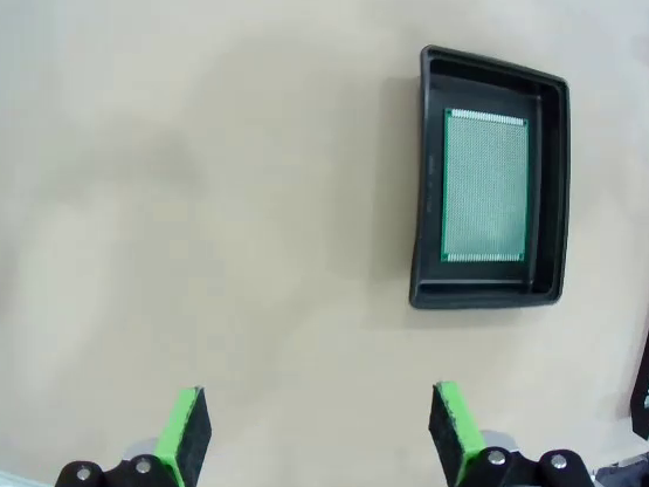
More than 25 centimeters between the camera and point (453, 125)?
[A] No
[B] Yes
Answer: [B]
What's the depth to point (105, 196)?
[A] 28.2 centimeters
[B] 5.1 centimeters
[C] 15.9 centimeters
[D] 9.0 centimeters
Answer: [A]
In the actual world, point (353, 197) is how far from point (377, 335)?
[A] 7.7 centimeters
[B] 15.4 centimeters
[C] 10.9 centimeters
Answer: [C]
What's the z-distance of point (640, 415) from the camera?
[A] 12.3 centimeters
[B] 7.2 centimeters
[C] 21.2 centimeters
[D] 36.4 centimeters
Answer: [D]
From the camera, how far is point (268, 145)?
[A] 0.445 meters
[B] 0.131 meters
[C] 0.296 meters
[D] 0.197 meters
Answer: [C]
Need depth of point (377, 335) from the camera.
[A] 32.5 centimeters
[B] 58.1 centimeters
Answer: [A]
